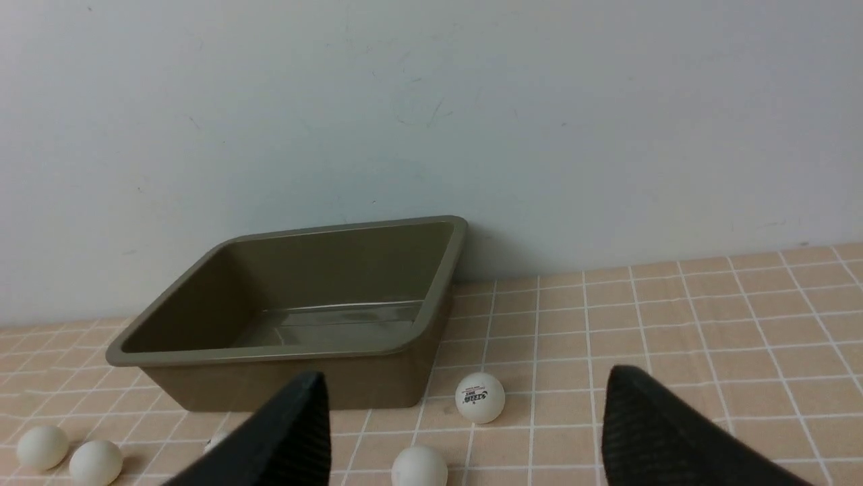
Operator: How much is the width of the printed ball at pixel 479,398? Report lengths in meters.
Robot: 0.040 m
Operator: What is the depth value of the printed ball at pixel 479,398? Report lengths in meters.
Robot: 0.481 m
